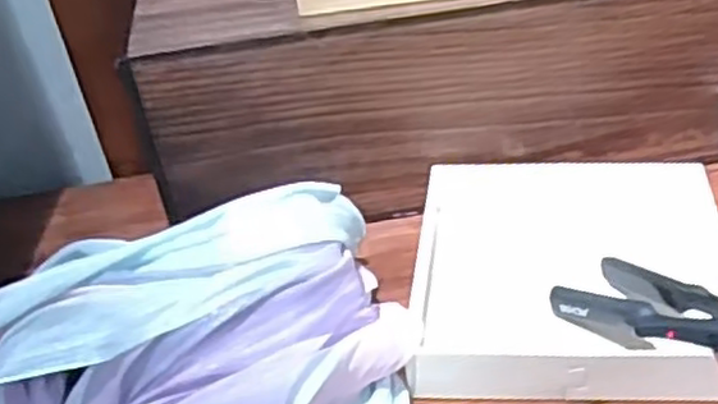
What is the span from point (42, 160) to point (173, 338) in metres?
0.45

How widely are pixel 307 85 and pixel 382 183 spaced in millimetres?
101

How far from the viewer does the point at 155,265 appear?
51.2cm

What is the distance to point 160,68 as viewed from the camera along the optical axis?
1.954 ft

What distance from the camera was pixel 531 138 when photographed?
0.65 meters

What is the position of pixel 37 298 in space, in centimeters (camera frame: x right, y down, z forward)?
(-17.9, 5.6, 49.6)

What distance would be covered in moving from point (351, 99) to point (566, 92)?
0.16 m

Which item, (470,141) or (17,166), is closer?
(470,141)

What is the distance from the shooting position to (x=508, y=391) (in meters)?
0.49

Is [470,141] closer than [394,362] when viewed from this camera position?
No

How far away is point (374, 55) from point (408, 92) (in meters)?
0.04

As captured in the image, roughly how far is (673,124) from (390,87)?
0.24 meters

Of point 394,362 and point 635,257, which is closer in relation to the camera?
point 394,362

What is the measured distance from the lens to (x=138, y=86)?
0.60m

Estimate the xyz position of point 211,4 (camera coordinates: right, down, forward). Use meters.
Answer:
(-0.106, -0.144, 0.654)

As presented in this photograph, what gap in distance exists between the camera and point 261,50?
1.969ft

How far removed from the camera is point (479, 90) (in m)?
0.63

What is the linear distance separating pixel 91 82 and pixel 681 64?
490mm

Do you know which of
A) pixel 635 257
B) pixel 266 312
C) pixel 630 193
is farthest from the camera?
pixel 630 193

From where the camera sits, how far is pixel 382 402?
491mm

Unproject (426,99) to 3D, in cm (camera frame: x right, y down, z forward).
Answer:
(5.1, -7.5, 62.7)

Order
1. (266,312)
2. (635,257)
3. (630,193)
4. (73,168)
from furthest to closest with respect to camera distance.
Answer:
(73,168) → (630,193) → (635,257) → (266,312)

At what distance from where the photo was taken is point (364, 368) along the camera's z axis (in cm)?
46.7
